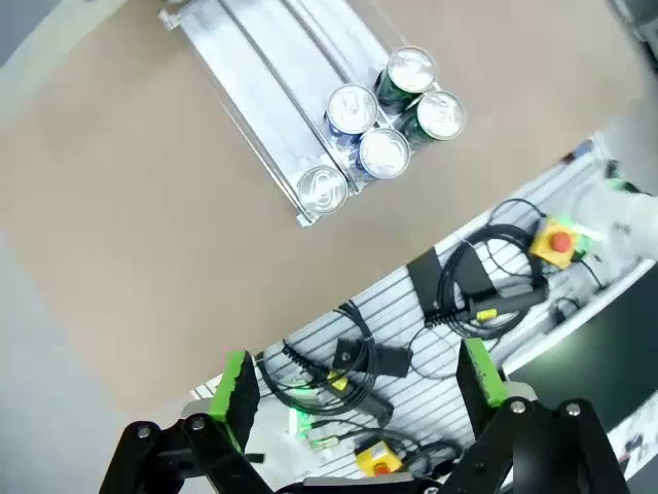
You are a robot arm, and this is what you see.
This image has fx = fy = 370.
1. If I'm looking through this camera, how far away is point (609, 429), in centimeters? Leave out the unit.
70.1
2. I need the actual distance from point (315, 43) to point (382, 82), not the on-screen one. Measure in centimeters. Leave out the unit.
14.3
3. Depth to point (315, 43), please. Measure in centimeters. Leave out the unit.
45.1
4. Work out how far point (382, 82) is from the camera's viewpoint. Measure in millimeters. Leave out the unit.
387
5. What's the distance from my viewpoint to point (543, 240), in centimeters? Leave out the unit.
61.8
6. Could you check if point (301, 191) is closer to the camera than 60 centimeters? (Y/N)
Y.
